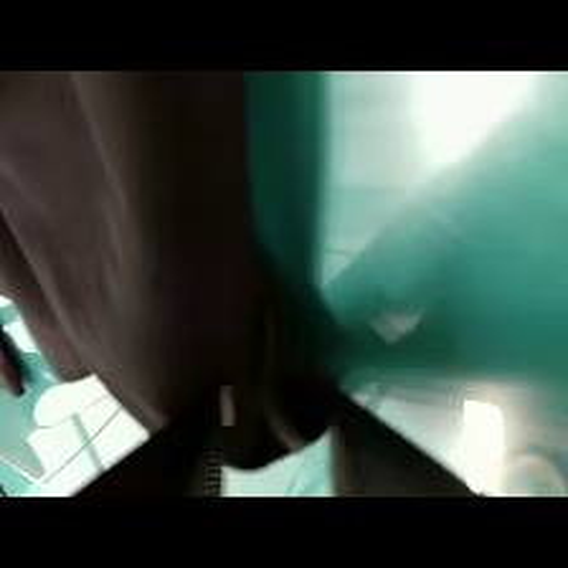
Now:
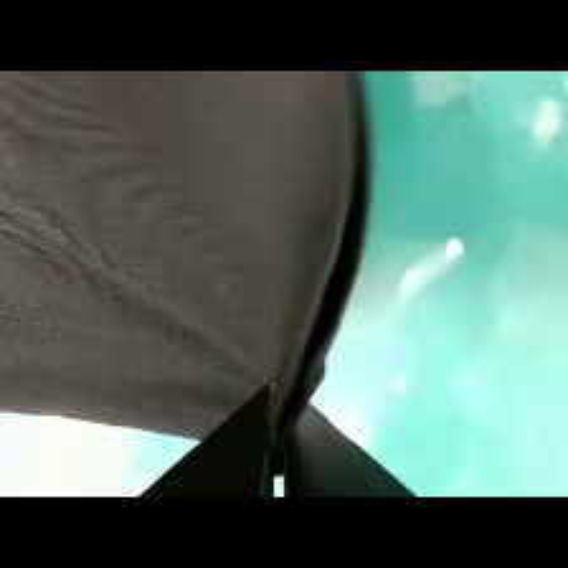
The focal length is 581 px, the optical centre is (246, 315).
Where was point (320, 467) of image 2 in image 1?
on the gripper
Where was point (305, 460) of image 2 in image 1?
on the gripper
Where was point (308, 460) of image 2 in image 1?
on the gripper
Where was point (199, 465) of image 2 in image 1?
on the gripper
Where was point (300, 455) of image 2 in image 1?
on the gripper
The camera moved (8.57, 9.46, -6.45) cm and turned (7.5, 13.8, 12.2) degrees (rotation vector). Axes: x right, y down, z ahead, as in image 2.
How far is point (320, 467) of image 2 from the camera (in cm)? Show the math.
Same point in image 1: it moves with the camera, so can't triangulate
Depth by eye ≈ 11.7 cm
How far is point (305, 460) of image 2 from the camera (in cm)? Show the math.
Same point in image 1: it moves with the camera, so can't triangulate
Depth by eye ≈ 12.3 cm
